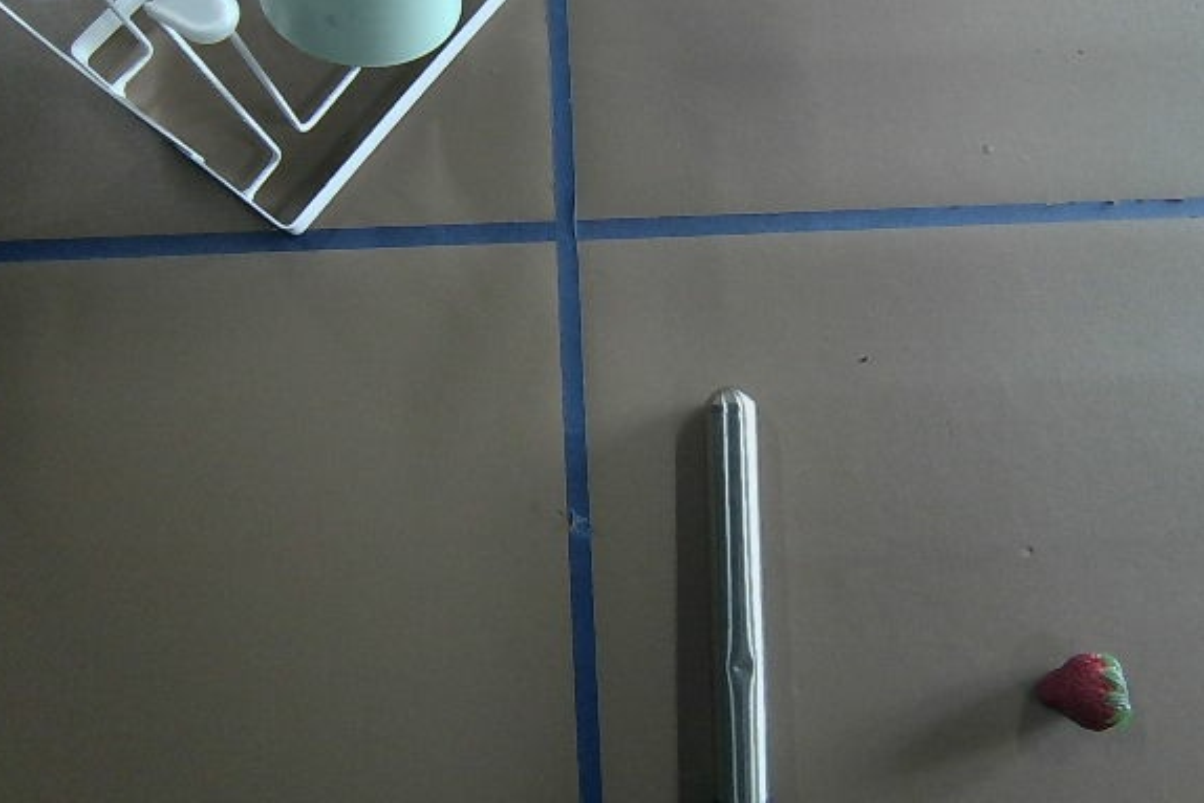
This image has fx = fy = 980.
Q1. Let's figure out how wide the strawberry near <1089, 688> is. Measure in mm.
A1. 32 millimetres

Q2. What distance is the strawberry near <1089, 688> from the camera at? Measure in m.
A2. 0.415 metres

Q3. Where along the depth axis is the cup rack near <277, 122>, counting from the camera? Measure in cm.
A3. 44.7 centimetres

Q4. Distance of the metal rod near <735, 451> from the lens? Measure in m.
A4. 0.429 metres

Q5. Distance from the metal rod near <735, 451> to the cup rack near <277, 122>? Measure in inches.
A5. 10.1 inches

